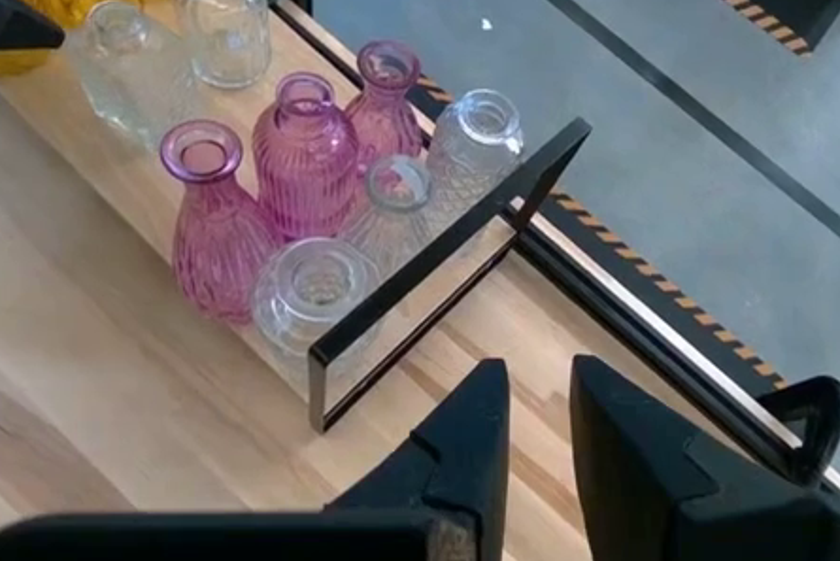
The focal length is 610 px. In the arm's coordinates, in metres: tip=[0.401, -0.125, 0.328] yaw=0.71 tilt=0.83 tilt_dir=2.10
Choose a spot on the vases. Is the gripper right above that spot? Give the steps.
Vases: pixel (304, 165)
Where the gripper would land: (400, 524)
Gap right in the image ≈ -0.076 m
Gap up in the image ≈ 0.176 m
Image right, in the arm's axes = (cos(yaw), sin(yaw)) = (cos(0.71), sin(0.71)) = (0.758, 0.652)
Image up, in the arm's axes = (-sin(yaw), cos(yaw)) = (-0.652, 0.758)
Move = gap right * image right + gap up * image up = -0.076 * (0.758, 0.652) + 0.176 * (-0.652, 0.758) = (-0.172, 0.084) m
New position = tip + move = (0.401, -0.125) + (-0.172, 0.084) = (0.229, -0.041) m
Distance to move = sqrt((-0.172)^2 + 0.084^2) = 0.191 m
Lined up (within 0.02 m)? 0.191 >= 0.02, so no
